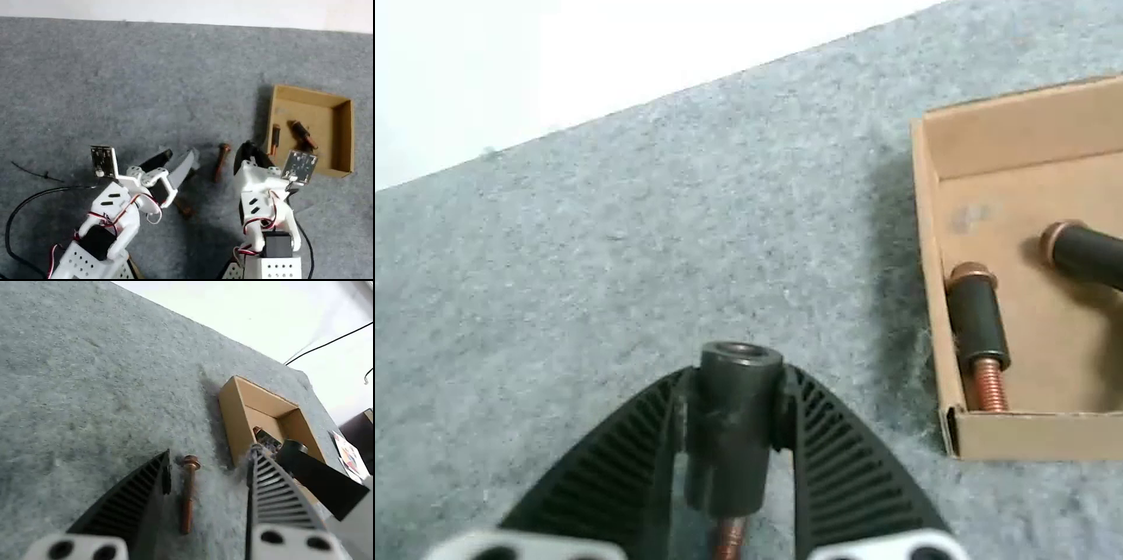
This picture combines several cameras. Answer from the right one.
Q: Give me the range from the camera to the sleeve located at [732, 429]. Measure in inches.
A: 4.5 in
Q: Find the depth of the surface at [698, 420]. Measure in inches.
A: 4.5 in
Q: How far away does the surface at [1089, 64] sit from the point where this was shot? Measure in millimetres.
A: 300 mm
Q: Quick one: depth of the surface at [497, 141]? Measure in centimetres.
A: 46.4 cm
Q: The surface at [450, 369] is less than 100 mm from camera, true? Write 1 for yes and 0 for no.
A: 0
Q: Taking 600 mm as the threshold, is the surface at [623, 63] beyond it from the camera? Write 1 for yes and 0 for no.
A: 0
